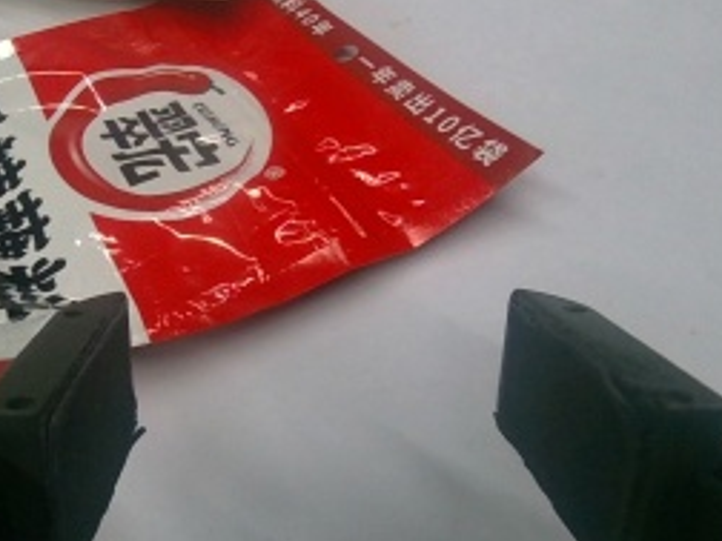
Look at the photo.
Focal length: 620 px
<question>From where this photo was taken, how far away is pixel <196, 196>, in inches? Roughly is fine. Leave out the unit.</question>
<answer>7</answer>
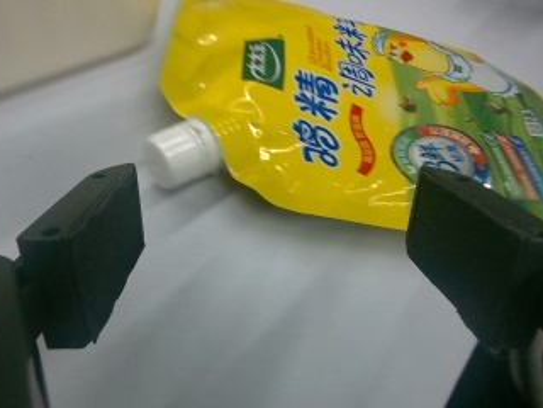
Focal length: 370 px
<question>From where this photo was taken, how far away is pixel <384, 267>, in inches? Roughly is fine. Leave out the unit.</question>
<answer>6</answer>
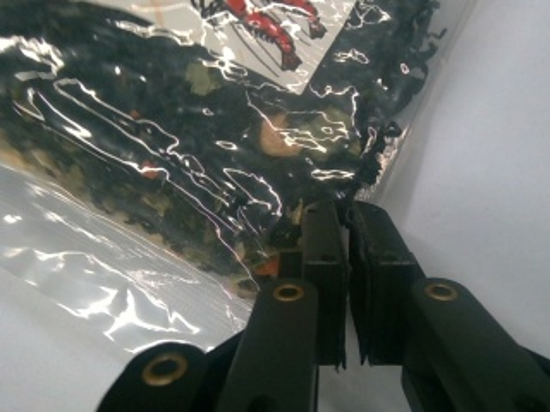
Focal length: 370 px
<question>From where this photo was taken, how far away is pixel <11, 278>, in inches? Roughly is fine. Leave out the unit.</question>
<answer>5</answer>
